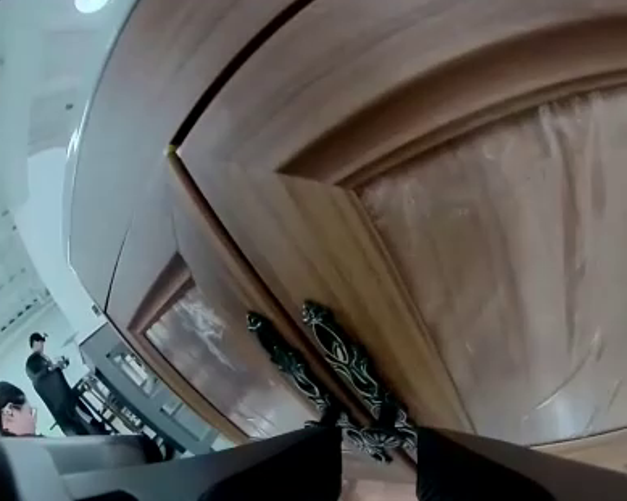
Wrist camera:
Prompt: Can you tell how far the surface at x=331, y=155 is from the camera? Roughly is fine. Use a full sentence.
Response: Relative to the camera, the surface at x=331, y=155 sits at a depth of 7cm.

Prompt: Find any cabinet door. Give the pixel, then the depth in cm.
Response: x=592, y=223, 4cm

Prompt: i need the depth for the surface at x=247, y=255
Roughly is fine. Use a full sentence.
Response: The picture puts the surface at x=247, y=255 at a depth of 10cm.

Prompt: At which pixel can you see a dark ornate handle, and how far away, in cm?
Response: x=347, y=371, 10cm

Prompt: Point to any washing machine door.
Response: I can't see the washing machine door here.

